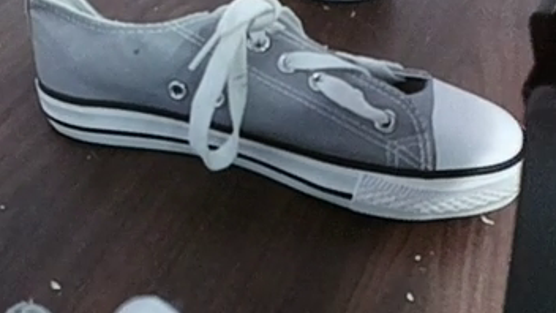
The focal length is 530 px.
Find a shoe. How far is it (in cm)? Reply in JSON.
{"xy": [228, 86], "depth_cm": 20.8}
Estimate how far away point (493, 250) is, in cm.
24.8
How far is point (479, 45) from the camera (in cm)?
35.7
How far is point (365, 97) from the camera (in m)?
0.220
